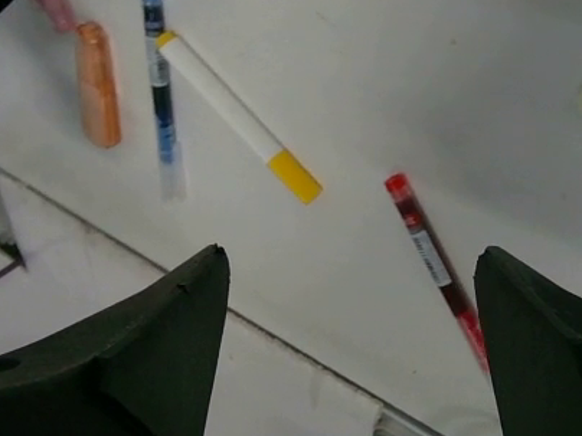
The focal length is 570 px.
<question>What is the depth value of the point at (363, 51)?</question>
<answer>242 mm</answer>
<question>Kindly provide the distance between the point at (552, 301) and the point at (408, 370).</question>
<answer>246 mm</answer>
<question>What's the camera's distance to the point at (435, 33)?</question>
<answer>217 mm</answer>
